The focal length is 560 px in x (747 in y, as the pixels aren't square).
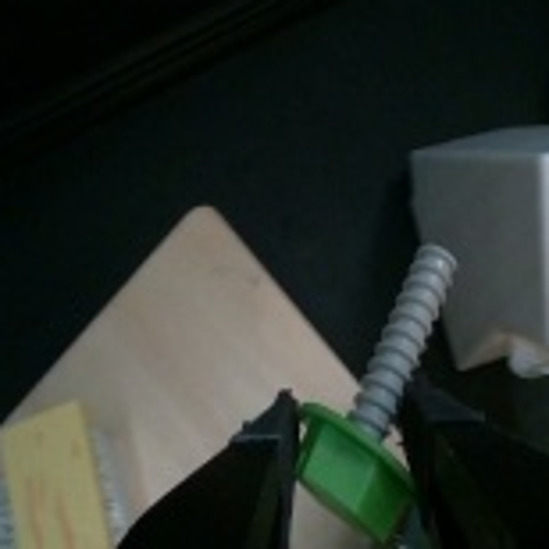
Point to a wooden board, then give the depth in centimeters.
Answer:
(158, 401), 34.5 centimeters

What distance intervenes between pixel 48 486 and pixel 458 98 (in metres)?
0.324

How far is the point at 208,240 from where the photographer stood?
0.373m

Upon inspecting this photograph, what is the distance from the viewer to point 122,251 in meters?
0.369

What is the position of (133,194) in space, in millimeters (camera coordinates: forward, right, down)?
(379, -91, -39)

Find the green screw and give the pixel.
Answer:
(340, 479)

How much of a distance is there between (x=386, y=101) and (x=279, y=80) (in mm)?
76

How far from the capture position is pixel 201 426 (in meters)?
0.342

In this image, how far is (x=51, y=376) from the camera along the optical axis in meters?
0.346

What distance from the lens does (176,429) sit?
34.1 cm

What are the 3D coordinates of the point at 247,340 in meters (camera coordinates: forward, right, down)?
(0.357, -0.016, 0.032)

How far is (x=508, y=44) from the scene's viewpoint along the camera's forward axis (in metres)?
0.410

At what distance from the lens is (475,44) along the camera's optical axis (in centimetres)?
41.0

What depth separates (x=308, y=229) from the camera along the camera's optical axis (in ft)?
1.228

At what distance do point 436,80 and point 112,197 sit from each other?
0.234m

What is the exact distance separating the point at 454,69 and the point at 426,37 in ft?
0.091
